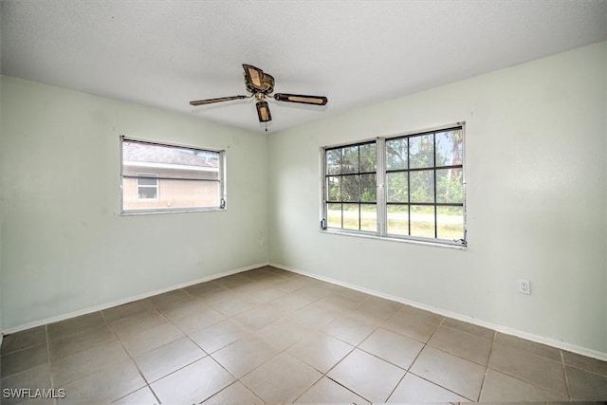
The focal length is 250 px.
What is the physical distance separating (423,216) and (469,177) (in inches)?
25.2

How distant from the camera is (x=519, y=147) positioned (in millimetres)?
2299

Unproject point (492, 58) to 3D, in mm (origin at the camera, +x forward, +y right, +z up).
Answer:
(2182, 1646, 1254)

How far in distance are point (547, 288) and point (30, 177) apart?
16.4 ft

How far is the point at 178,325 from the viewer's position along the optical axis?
2.54 meters

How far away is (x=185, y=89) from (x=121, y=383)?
8.89 ft

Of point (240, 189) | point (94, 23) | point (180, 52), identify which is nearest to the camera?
point (94, 23)

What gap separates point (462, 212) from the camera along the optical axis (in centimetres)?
270

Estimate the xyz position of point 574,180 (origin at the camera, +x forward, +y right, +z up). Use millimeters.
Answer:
(2072, 2237, 180)

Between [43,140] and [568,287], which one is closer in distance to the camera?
[568,287]

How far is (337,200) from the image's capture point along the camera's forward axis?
3.86 meters

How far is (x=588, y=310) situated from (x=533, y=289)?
340mm

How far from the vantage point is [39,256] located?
2.57 metres

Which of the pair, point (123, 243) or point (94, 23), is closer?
point (94, 23)

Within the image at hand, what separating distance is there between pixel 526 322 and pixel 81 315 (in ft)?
14.8

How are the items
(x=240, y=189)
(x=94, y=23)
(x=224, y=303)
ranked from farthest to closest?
1. (x=240, y=189)
2. (x=224, y=303)
3. (x=94, y=23)

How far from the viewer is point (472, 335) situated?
232 cm

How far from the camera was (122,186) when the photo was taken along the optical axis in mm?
3109

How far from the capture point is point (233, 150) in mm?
4203

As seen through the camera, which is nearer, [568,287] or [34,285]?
[568,287]

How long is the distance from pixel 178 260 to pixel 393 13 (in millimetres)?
3685

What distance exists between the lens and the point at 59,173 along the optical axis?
2678 millimetres

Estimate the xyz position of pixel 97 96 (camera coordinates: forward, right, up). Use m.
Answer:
(2.90, -2.39, 1.23)
